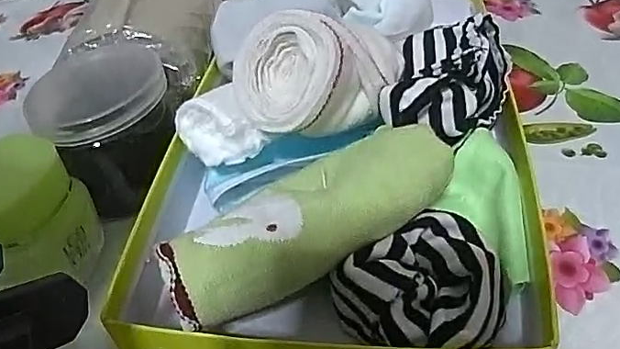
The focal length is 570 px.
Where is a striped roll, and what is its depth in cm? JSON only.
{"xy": [427, 286], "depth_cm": 17.6}
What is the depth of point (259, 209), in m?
0.19
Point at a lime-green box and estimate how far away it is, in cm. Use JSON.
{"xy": [142, 302], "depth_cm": 21.2}
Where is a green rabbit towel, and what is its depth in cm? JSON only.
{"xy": [280, 240], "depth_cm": 17.8}
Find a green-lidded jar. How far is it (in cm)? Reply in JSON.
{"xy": [15, 190], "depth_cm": 20.3}
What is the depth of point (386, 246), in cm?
18.8
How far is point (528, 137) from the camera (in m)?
0.27
